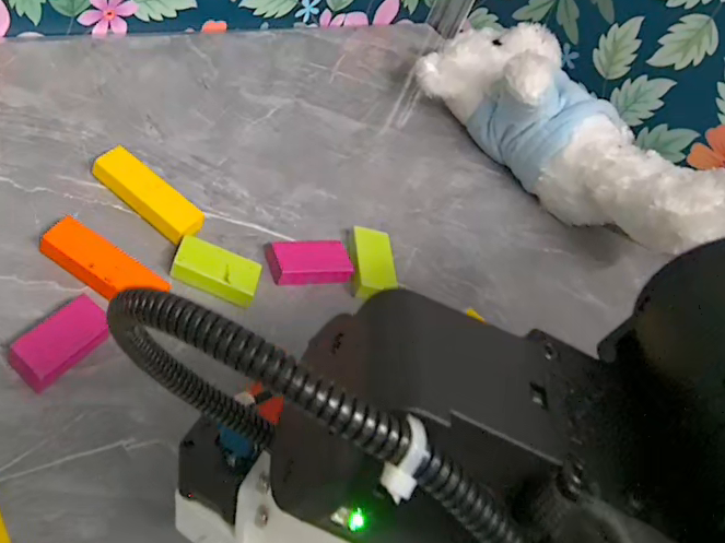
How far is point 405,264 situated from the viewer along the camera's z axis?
1.994ft

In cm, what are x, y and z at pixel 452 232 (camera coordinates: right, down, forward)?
(7.0, -3.6, 65.9)

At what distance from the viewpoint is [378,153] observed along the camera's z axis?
2.283 ft

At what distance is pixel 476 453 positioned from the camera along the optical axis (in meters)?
0.202

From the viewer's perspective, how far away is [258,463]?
0.256 m

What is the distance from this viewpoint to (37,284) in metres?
0.455

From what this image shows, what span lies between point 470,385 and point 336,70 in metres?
0.613

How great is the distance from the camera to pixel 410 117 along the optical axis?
760 millimetres

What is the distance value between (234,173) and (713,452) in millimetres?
462

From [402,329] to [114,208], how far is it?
14.82 inches

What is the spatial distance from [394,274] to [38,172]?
0.277 meters

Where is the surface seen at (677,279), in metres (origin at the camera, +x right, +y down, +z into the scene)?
(0.082, -0.001, 0.225)

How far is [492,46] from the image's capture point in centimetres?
69.7

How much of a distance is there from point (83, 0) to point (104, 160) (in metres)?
0.210

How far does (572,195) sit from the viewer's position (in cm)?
67.4

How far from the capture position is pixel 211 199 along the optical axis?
0.571 meters

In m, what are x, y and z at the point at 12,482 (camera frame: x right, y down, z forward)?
(-0.183, 0.102, 0.377)
